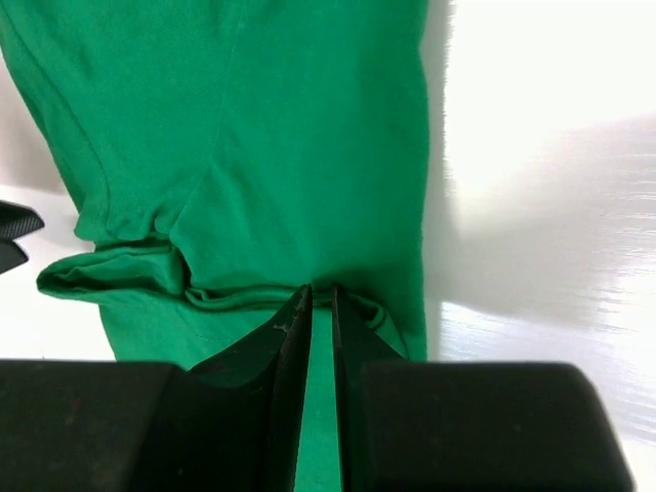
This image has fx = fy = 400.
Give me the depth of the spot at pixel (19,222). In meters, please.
0.220
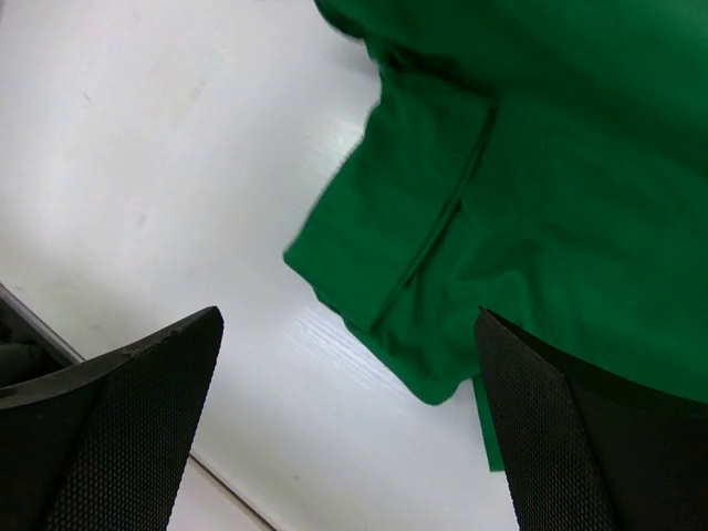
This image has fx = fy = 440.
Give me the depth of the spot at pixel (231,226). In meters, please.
0.366
